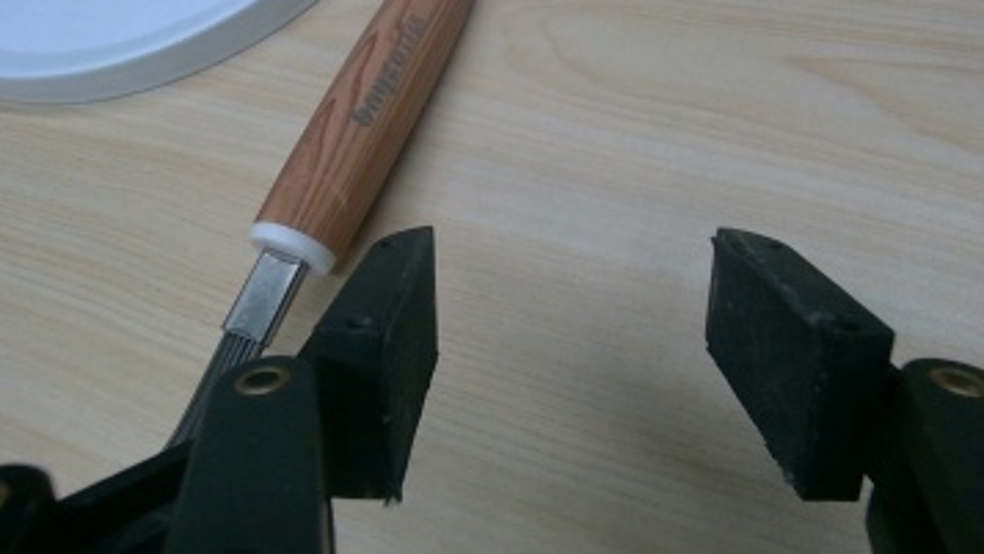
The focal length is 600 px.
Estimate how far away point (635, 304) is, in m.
0.138
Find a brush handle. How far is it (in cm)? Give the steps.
Location: (367, 114)
Endpoints: (339, 70), (416, 112)
Size in the image = √((416 - 339)² + (112 - 70)²) = 88 px
Actual size ≈ 2.2 cm
Depth = focal length · actual size / size in the image = 600 · 2.2 / 88 = 15.0 cm
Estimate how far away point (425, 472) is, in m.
0.129
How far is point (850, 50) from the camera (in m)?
0.159
